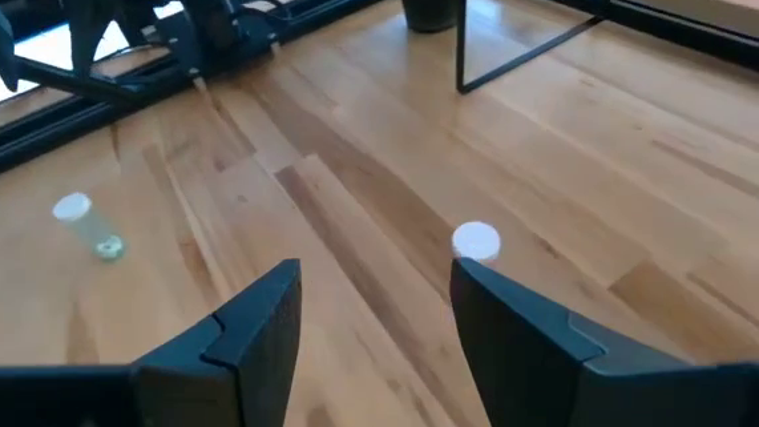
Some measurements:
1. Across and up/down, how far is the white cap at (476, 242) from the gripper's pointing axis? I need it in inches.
right by 2.6 in, then down by 2.1 in
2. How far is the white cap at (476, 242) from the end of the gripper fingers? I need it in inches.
approximately 5.9 in
